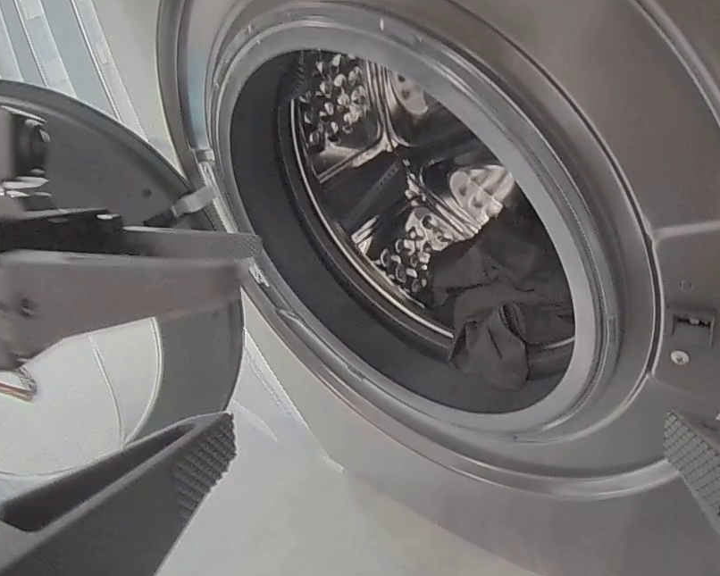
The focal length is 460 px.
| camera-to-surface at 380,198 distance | 59.6 centimetres |
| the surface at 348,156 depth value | 60.5 centimetres |
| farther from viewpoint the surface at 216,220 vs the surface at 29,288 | the surface at 216,220 |
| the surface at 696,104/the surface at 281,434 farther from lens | the surface at 281,434 |
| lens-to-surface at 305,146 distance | 42.6 centimetres |
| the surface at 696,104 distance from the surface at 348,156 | 52.2 centimetres |
